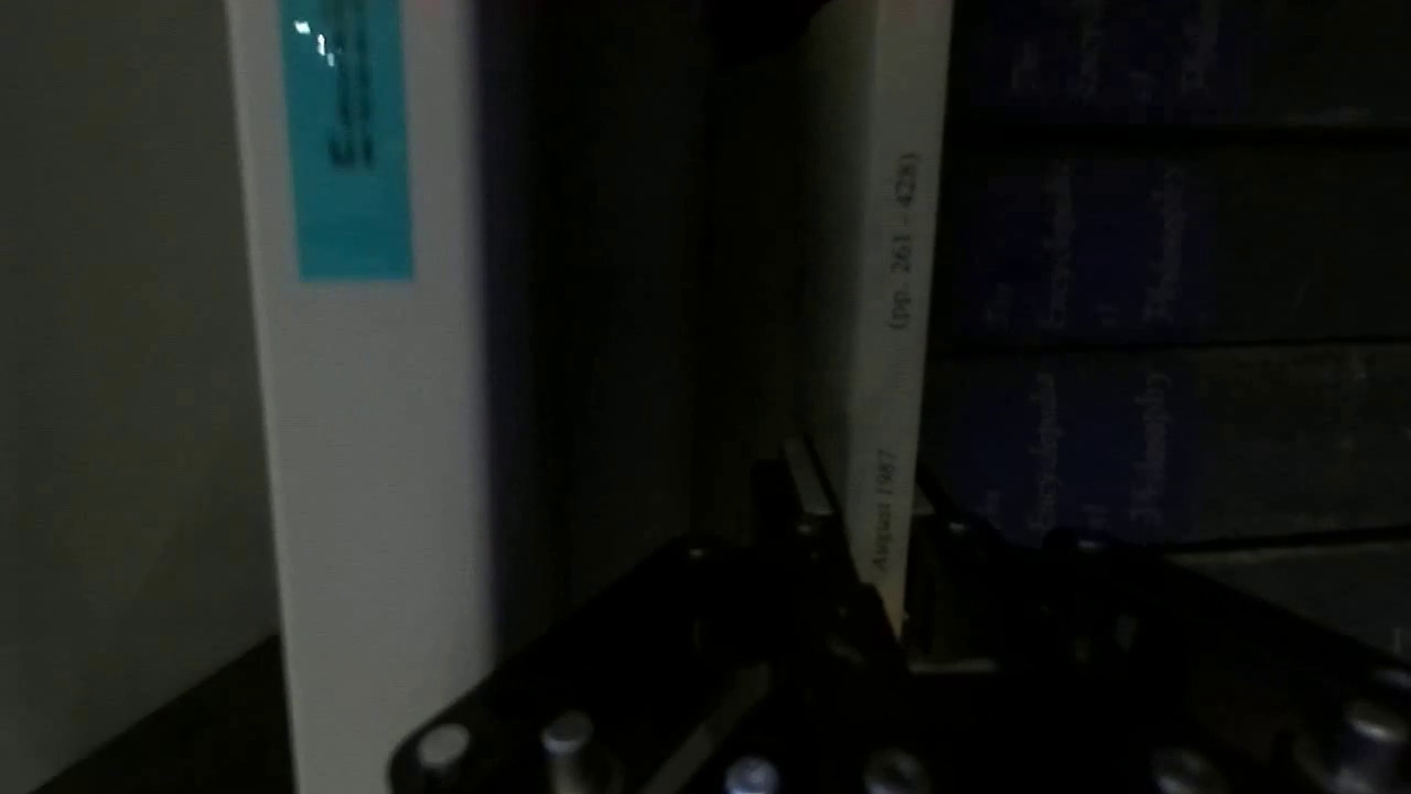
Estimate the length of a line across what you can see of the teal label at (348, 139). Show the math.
Actual size ~ 1.2 cm
Edge pixels: (288, 142), (407, 137)
Size in pixels = sqrt((407 - 288)**2 + (142 - 137)**2) = 119 px
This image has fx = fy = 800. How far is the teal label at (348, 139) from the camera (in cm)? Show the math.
Distance = focal length * actual size / size in pixels = 800 * 1.2 / 119 = 8.1 cm
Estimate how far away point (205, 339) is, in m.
0.367
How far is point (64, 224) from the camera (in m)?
0.356
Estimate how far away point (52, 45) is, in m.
0.351
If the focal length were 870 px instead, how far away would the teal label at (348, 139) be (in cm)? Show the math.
Distance = focal length * actual size / size in pixels = 870 * 1.2 / 119 = 8.8 cm
